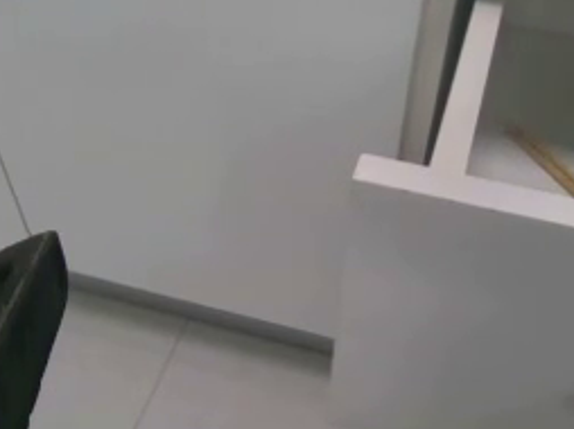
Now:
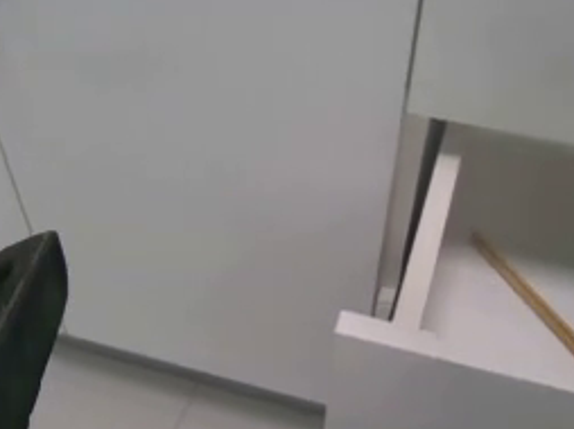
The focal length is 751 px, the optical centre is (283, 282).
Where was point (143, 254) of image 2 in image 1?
[121, 156]
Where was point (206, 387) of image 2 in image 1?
[199, 325]
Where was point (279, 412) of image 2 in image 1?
[280, 352]
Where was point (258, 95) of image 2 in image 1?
out of view
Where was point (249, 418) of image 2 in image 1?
[247, 359]
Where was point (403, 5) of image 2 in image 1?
out of view
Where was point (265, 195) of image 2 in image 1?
[262, 70]
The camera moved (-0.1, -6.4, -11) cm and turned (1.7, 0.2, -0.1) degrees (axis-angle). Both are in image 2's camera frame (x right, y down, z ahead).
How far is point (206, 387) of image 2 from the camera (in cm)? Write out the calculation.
Same point in image 1: (199, 325)
Lens distortion: small
With the camera's turn undone = (199, 325) rotated by (-1.7, -0.2, 0.1) degrees = (196, 347)
Disparity in y = 347 - 387 = -40 px
Pixels from centre = 347 - 282 = 65 px
Depth = (focal length × move down - pixels from centre × move ahead) / disparity = (751 × (-6.4) - 65 × (-11)) / (-40) = (-4806.4 - (-715)) / (-40) = -4091.4 / (-40) = 102.3 cm
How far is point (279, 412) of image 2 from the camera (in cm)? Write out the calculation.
Same point in image 1: (280, 352)
Lens distortion: small
With the camera's turn undone = (280, 352) rotated by (-1.7, -0.2, 0.1) degrees = (277, 375)
Disparity in y = 375 - 412 = -37 px
Pixels from centre = 375 - 282 = 93 px
Depth = (focal length × move down - pixels from centre × move ahead) / disparity = (751 × (-6.4) - 93 × (-11)) / (-37) = (-4806.4 - (-1023)) / (-37) = -3783.4 / (-37) = 102.3 cm
